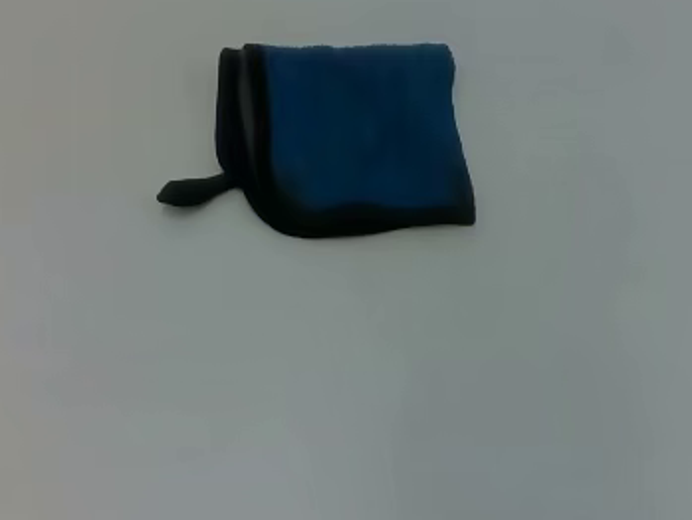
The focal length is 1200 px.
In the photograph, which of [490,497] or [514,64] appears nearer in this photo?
[490,497]

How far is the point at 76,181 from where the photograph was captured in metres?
0.587

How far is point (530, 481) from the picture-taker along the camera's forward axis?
19.64 inches

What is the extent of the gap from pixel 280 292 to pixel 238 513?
0.107 m

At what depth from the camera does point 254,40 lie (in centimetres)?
63.8

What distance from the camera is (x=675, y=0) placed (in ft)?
2.151

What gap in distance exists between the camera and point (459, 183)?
1.896 ft

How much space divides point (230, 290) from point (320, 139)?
89mm

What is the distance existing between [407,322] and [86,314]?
0.471ft

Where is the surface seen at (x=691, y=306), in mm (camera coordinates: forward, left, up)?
(547, -158, -21)

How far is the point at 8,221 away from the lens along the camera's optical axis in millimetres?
574

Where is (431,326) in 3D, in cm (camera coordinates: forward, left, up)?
(54.1, -3.8, -3.0)

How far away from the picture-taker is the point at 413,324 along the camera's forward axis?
1.778 ft

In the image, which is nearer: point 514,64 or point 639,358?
point 639,358

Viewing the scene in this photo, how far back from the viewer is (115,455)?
50.8 cm

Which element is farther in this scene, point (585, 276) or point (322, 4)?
point (322, 4)

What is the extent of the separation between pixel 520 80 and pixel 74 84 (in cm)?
22.7

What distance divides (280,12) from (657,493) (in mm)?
321

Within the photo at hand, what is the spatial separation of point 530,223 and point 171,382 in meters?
0.184

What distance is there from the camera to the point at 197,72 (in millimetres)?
626

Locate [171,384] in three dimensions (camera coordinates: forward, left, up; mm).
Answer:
(526, 76, -54)
